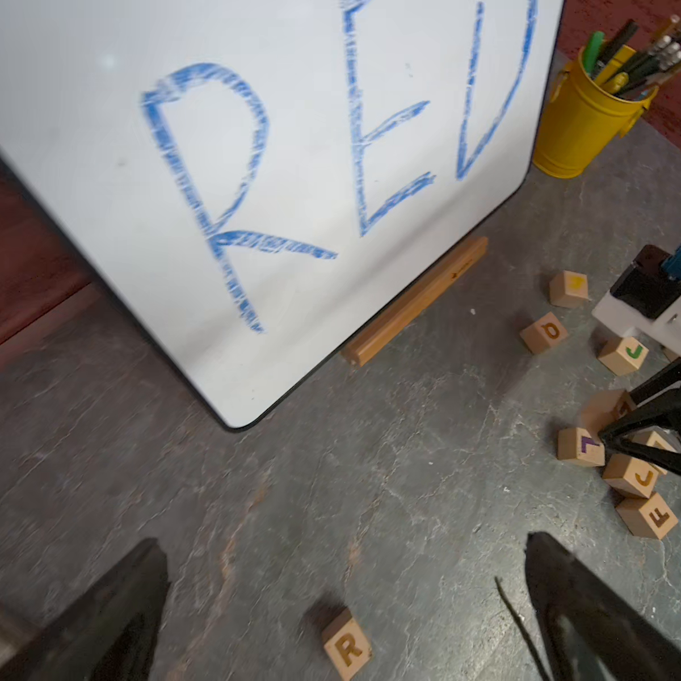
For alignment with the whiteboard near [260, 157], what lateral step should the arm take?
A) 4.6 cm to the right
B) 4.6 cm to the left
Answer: B
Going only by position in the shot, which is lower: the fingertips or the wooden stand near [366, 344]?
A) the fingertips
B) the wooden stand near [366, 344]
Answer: A
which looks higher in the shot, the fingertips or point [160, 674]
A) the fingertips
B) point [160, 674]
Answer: A
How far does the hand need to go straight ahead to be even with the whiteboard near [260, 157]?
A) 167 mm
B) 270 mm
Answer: A
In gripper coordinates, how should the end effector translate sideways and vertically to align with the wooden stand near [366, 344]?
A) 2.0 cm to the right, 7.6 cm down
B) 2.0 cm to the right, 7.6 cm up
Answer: A
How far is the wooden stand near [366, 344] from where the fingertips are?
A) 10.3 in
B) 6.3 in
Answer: A
